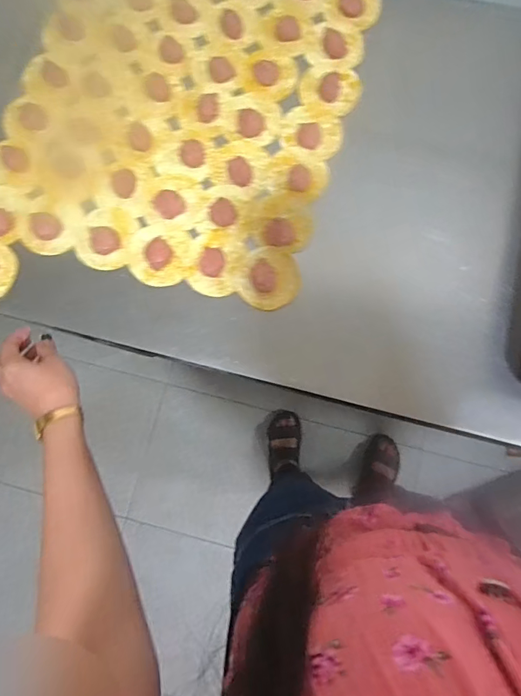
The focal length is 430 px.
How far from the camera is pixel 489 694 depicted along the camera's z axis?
0.578 ft

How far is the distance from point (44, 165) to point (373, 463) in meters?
1.080

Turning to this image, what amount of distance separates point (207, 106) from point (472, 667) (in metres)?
0.624

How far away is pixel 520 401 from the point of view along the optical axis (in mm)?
511

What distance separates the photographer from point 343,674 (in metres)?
0.188

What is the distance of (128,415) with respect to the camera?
50.31 inches

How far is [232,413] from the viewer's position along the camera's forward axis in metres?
1.283

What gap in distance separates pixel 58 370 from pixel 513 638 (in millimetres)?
429

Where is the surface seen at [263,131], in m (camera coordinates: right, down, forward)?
(0.004, -0.295, 0.562)

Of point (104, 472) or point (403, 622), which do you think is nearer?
point (403, 622)

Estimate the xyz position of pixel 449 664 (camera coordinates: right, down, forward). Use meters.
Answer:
(0.078, 0.130, 0.184)

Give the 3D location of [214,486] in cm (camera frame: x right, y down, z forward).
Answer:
(-13.2, 39.5, 127.2)

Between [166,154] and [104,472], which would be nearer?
[166,154]

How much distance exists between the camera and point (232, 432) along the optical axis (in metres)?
1.282

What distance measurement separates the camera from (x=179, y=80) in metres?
0.572

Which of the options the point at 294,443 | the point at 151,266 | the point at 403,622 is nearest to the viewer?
the point at 403,622

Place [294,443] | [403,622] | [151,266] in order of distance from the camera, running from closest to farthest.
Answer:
[403,622], [151,266], [294,443]

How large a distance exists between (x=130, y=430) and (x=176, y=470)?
177 millimetres

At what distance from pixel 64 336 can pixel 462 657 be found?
1.205 meters

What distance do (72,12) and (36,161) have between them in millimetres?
239

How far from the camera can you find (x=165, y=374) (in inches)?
50.74

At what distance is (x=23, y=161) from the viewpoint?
0.569m

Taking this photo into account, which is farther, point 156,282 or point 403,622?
point 156,282
